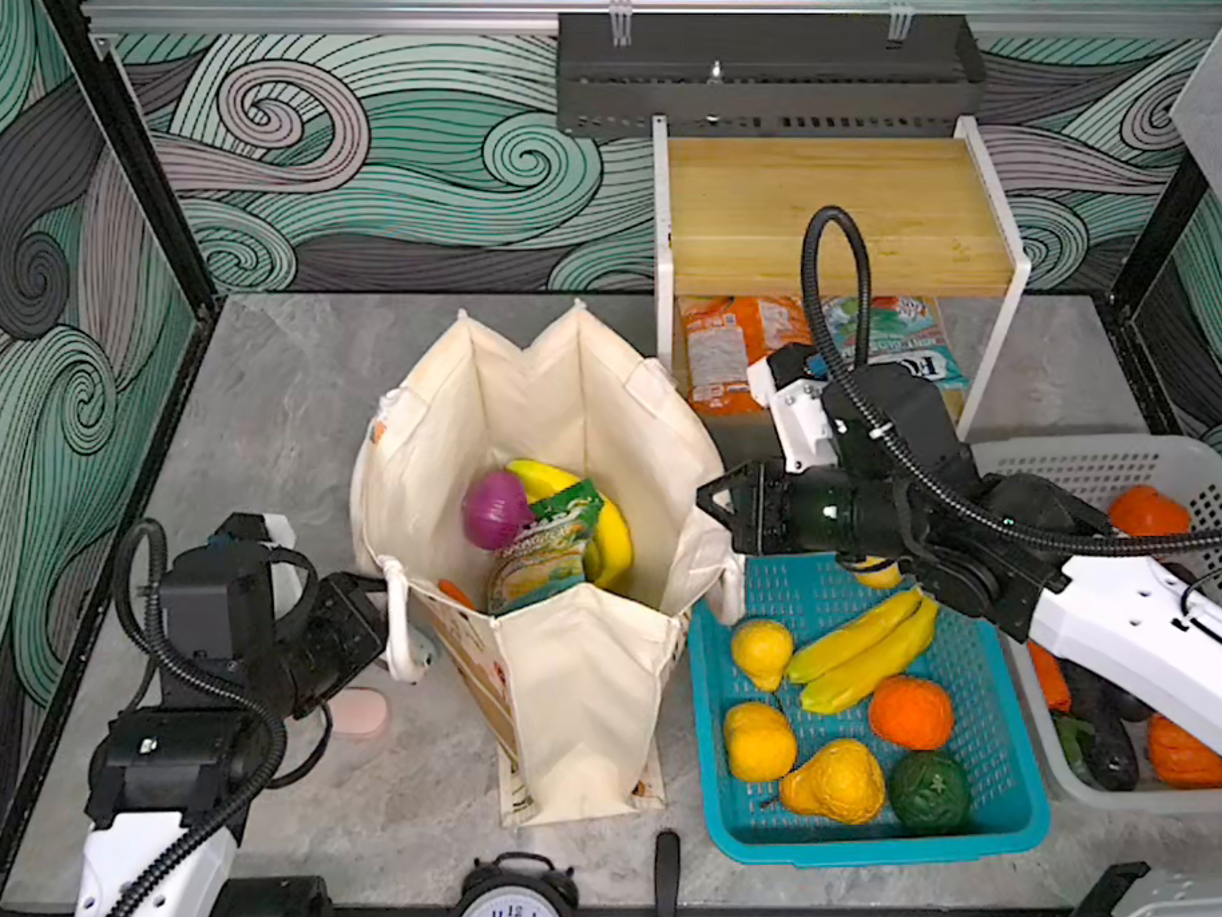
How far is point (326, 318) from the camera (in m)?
1.217
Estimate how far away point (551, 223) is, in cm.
119.8
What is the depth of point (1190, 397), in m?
1.157
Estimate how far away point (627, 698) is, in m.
0.727
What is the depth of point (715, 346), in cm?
93.7
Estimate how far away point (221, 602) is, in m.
0.569
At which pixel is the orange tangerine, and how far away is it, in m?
(908, 711), 0.833 m
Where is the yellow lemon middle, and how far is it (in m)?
(765, 650), 0.884 m
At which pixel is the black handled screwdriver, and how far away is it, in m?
(666, 865), 0.799 m
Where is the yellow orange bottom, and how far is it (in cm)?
(761, 741), 81.8 cm
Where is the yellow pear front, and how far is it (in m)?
(841, 781), 0.792 m
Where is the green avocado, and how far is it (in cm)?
(929, 793), 79.3 cm
